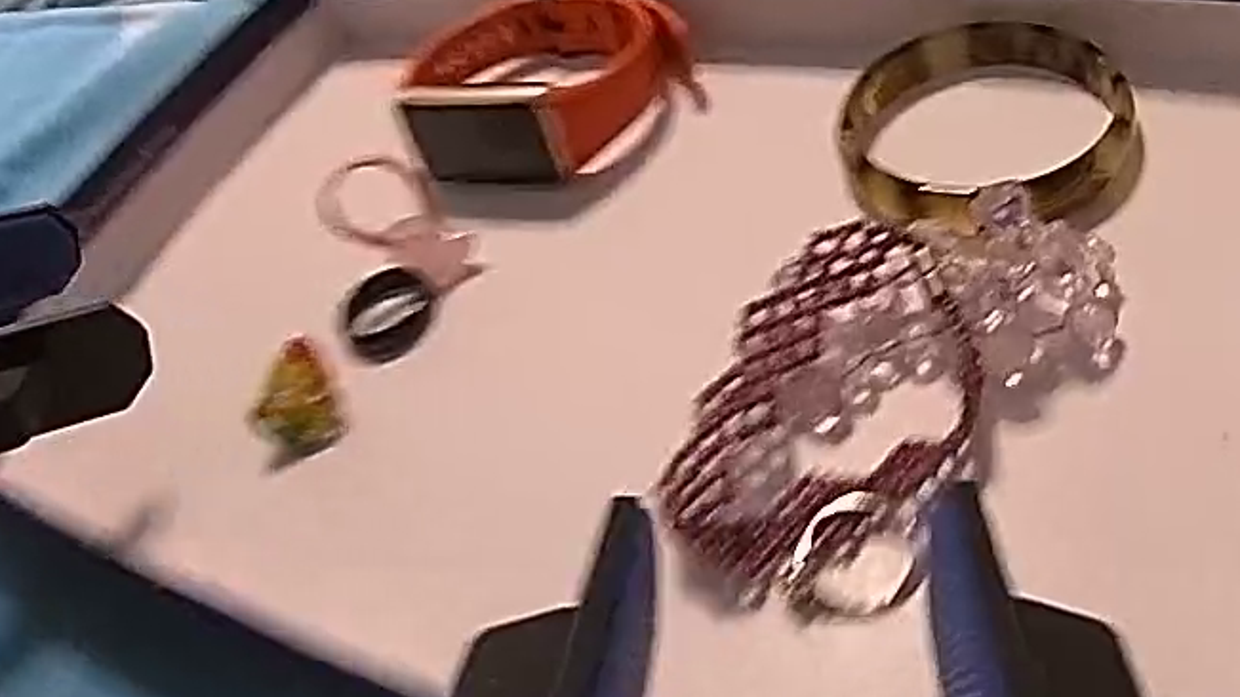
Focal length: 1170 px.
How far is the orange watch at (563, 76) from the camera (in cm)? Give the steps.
Physical span ≈ 6.9 cm
Edges: (417, 152), (679, 16)
Span in pixels = √((679 - 417)² + (152 - 16)²) = 295 px
Depth = focal length × physical span / span in pixels = 1170 × 6.9 / 295 = 27.4 cm
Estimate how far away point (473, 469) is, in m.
0.21
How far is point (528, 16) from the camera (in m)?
0.30
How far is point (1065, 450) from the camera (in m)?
0.18
